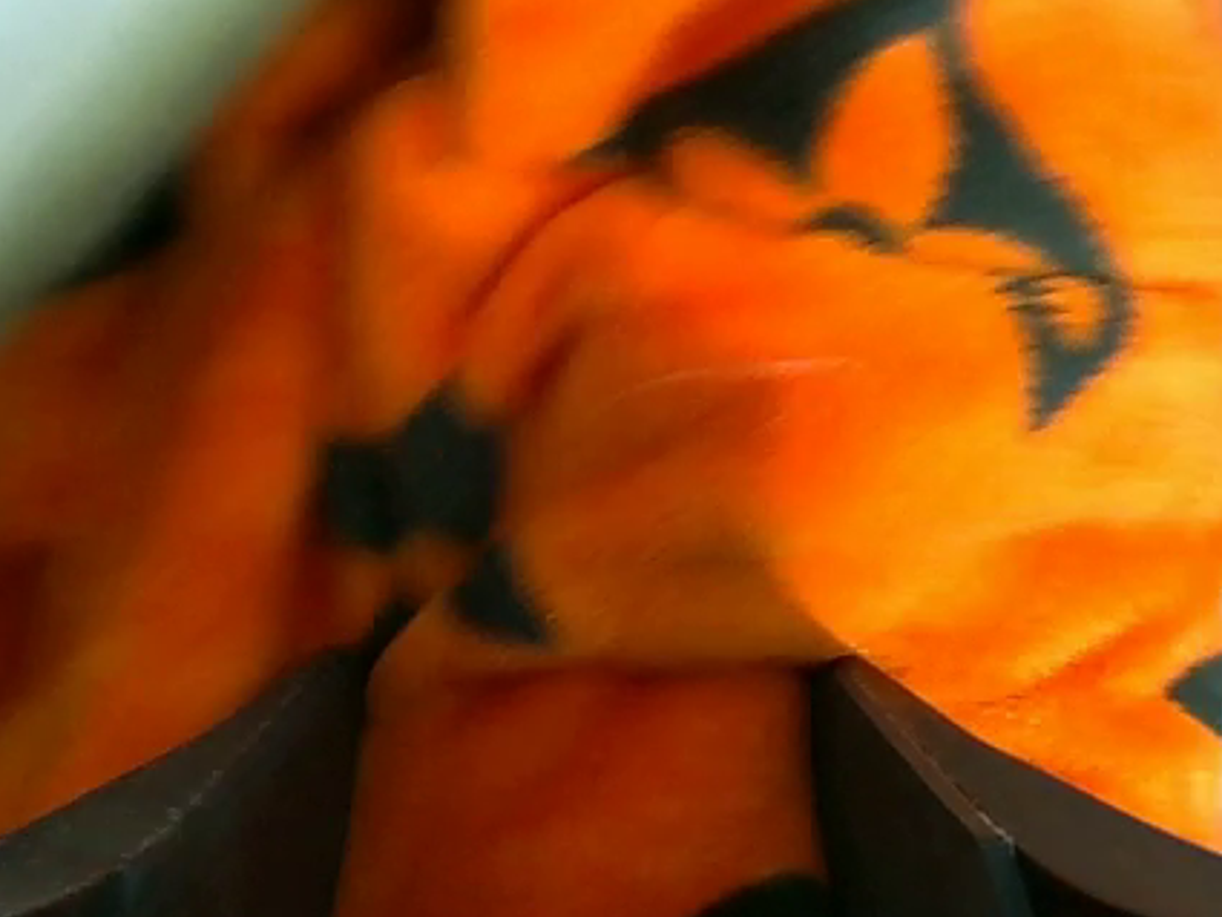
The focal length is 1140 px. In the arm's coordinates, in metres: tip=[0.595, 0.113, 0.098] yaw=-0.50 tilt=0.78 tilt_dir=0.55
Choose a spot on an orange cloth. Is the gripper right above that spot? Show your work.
Orange cloth: at (812, 323)
Where the gripper would land: (580, 672)
Gap right in the image ≈ 0.015 m
Gap up in the image ≈ 0.046 m
Image right, in the arm's axes = (cos(yaw), sin(yaw)) = (cos(-0.50), sin(-0.50)) = (0.878, -0.479)
Image up, in the arm's axes = (-sin(yaw), cos(yaw)) = (0.479, 0.878)
Move = gap right · image right + gap up · image up = 0.015 · (0.878, -0.479) + 0.046 · (0.479, 0.878) = (0.035, 0.033) m
Target = tip + move = (0.595, 0.113) + (0.035, 0.033) = (0.630, 0.146) m
Length of the move = √(0.035² + 0.033²) = 0.048 m
Lined up (within 0.02 m)? 0.048 ≥ 0.02, so no
